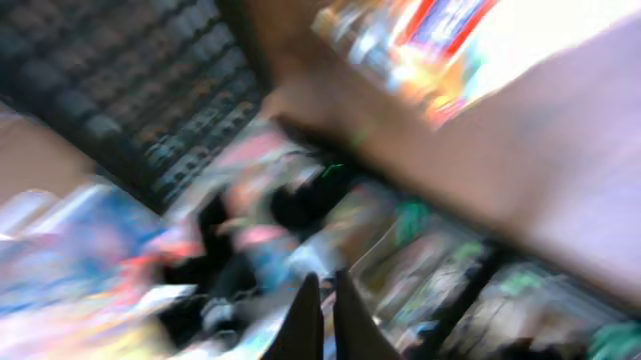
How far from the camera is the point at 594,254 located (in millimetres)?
278

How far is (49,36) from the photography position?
0.29m

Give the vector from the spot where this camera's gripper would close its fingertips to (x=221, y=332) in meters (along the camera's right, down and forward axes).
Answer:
(-0.138, 0.188, 0.372)

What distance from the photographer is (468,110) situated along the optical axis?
266mm

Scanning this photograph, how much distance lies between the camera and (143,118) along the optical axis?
15.06 inches

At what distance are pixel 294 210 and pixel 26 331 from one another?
0.92 meters

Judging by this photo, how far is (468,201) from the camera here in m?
0.36

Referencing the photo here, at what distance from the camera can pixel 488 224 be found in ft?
1.20

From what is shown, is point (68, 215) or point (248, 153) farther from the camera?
point (248, 153)

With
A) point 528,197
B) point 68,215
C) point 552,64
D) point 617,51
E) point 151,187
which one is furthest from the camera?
point 68,215

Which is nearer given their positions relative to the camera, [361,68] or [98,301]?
[361,68]

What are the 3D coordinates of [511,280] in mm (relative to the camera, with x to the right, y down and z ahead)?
(217, 114, 360)

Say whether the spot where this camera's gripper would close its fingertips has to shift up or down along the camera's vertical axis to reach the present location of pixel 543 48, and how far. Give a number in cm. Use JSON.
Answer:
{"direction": "up", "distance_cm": 10.8}

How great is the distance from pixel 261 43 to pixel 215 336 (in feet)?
1.39

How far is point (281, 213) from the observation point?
48.1 centimetres

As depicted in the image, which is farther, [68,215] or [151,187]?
[68,215]

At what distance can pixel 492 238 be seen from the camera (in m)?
0.36

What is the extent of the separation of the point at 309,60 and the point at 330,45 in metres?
0.06

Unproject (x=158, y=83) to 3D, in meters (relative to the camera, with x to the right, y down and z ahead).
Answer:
(-0.186, -0.111, 0.378)

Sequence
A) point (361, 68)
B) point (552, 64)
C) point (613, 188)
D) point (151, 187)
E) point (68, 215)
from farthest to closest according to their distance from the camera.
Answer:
point (68, 215), point (151, 187), point (361, 68), point (613, 188), point (552, 64)

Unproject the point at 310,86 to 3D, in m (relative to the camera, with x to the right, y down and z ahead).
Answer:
(-0.009, -0.128, 0.452)

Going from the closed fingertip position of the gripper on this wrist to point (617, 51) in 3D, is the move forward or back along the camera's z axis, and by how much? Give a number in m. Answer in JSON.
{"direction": "forward", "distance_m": 0.069}

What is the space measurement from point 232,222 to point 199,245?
52mm

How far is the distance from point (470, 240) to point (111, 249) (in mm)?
950

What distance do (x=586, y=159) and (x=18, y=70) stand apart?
457 mm

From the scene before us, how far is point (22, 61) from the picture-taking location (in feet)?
0.93

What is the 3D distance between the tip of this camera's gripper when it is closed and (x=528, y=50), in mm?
186
